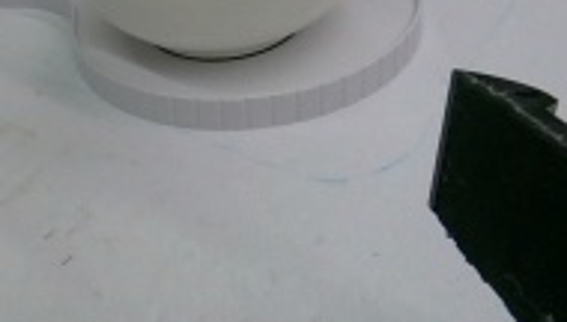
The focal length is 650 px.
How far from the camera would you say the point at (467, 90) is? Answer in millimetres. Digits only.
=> 109
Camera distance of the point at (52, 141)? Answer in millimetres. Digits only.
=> 257
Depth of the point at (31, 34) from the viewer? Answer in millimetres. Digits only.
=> 326
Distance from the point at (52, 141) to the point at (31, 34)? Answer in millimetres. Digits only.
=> 98
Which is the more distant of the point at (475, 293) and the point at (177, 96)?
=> point at (177, 96)
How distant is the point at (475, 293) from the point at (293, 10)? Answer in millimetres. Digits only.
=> 117
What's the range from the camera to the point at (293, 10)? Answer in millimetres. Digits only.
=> 248
